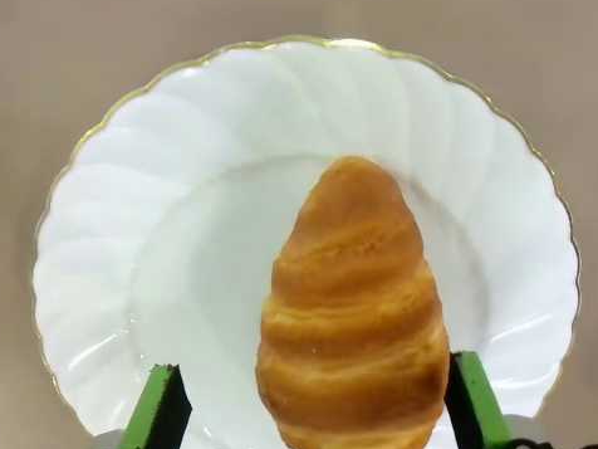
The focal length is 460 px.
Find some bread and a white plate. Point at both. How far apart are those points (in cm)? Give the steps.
Bread: at (352, 326), depth ≈ 13.6 cm
White plate: at (150, 211), depth ≈ 15.5 cm
Offset in the image plane ≈ 7.9 cm
Depth offset = 15.5 − 13.6 = 1.9 cm
Total distance = √(offset in the image plane² + depth offset²) = √(7.9² + 1.9²) = 8.1 cm
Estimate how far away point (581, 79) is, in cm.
14.2
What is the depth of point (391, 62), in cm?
13.1
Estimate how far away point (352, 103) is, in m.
0.139
